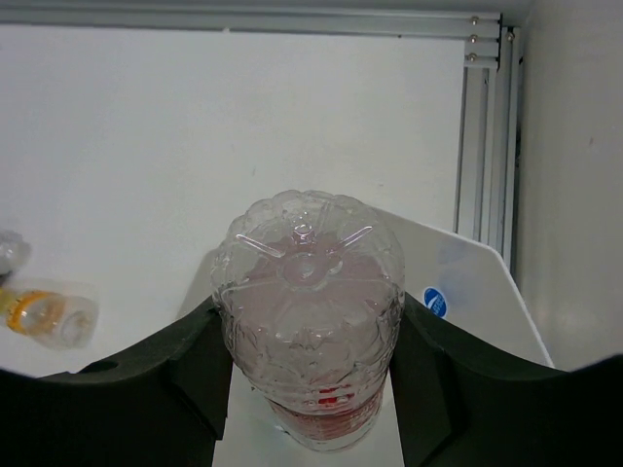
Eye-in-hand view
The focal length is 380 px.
Distance of the spot at pixel x=421, y=366 from the lens?
(a) 2.0 in (b) 3.6 in
b
Distance of the spot at pixel x=45, y=363 from the lens?
(a) 20.2 in (b) 9.9 in (c) 14.2 in
a
Distance of the spot at pixel x=358, y=198 from the lens?
(a) 11.1 in (b) 35.6 in (c) 6.2 in (d) 19.9 in
d
Distance of the spot at pixel x=17, y=330 from the lens?
(a) 30.3 in (b) 11.8 in (c) 7.3 in (d) 18.9 in
d
